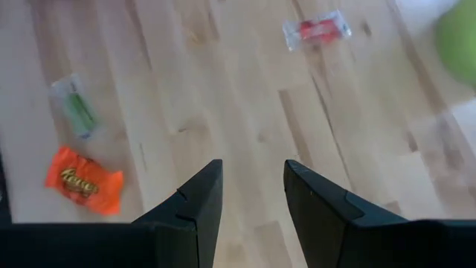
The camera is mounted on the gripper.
Question: To get to the green cup, must the orange candy packet at x=90, y=185 move right or left in the picture?
A) right B) left
Answer: A)

Question: The orange candy packet at x=90, y=185 doesn't move. Which direction in the frame, up or down, does the green cup have to travel to reach it?
A) up B) down
Answer: B)

Question: Will moving the gripper forward by 8 inches overshoot the orange candy packet at x=90, y=185 at the fingertips?
A) Yes B) No
Answer: A)

Question: Against the green cup, is the green packet at x=67, y=88 positioned right or left in this shot?
A) left B) right
Answer: A)

Question: in the picture, is the orange candy packet at x=90, y=185 down or up relative to the green packet at x=67, y=88?
A) up B) down
Answer: B)

Question: If the gripper moves 3 inches forward, will its fingertips overshoot the green cup?
A) Yes B) No
Answer: B)

